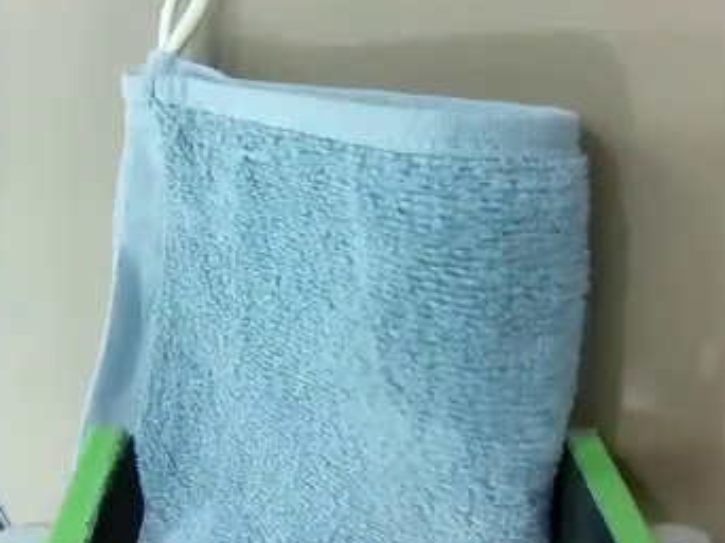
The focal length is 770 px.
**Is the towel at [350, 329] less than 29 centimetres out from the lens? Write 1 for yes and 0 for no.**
1

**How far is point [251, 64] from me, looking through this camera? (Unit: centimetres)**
It's roughly 21.0 centimetres from the lens.

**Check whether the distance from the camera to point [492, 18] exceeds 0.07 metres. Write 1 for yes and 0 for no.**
1

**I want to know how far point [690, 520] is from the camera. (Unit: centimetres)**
Roughly 12.9 centimetres from the viewpoint.

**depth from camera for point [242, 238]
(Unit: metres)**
I'd say 0.194 metres.

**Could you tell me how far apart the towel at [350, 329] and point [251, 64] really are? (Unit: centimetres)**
~8.9 centimetres

